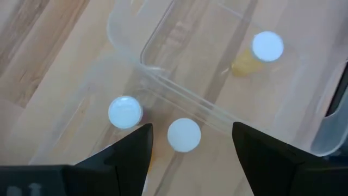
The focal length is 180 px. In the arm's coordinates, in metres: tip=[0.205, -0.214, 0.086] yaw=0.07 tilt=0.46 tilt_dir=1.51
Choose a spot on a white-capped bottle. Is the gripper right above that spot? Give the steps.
White-capped bottle: at (184, 135)
Where the gripper would land: (186, 128)
Offset right in the picture ≈ -0.002 m
Offset up in the picture ≈ -0.005 m
Picture right, in the arm's axes = (cos(yaw), sin(yaw)) = (cos(0.07), sin(0.07)) = (0.998, 0.070)
Picture up, in the arm's axes = (-sin(yaw), cos(yaw)) = (-0.070, 0.998)
Move = offset right · picture right + offset up · picture up = -0.002 · (0.998, 0.070) + (-0.005) · (-0.070, 0.998) = (-0.002, -0.005) m
Target = tip + move = (0.205, -0.214) + (-0.002, -0.005) = (0.203, -0.219) m
Length of the move = √((-0.002)² + (-0.005)²) = 0.005 m
Lined up (within 0.02 m)? 0.005 < 0.02, so yes
